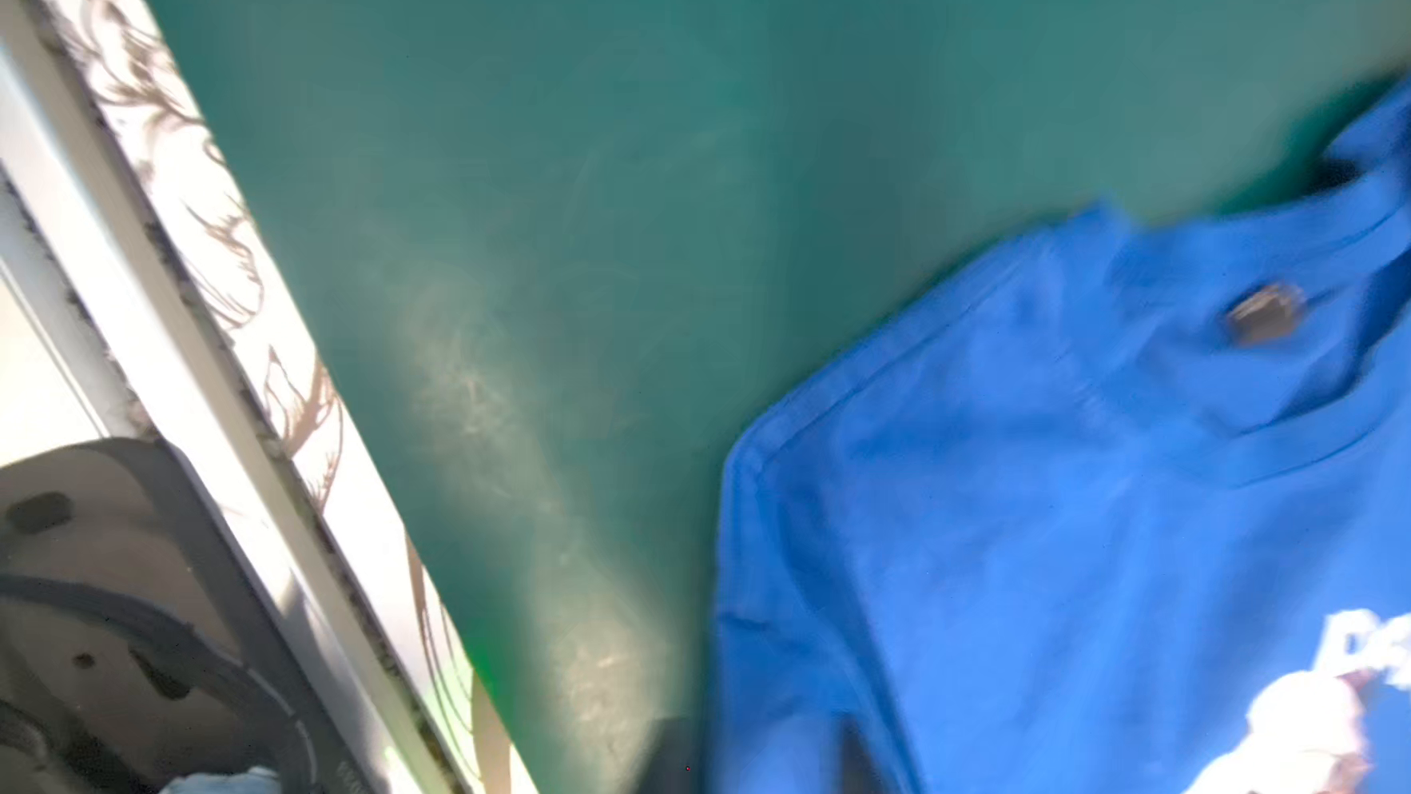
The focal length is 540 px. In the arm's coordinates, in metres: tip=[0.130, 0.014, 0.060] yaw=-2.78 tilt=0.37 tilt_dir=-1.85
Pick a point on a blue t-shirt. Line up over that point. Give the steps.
Blue t-shirt: at (1137, 563)
Where the gripper would land: (712, 566)
Offset right in the picture ≈ 0.127 m
Offset up in the picture ≈ -0.009 m
Picture right, in the arm's axes = (cos(yaw), sin(yaw)) = (cos(-2.78), sin(-2.78)) = (-0.935, -0.354)
Picture up, in the arm's axes = (-sin(yaw), cos(yaw)) = (0.354, -0.935)
Move = offset right · picture right + offset up · picture up = 0.127 · (-0.935, -0.354) + (-0.009) · (0.354, -0.935) = (-0.122, -0.037) m
New position = tip + move = (0.130, 0.014) + (-0.122, -0.037) = (0.008, -0.023) m
Length of the move = √((-0.122)² + (-0.037)²) = 0.127 m
Lined up before moving (within 0.02 m)? 0.127 ≥ 0.02, so no
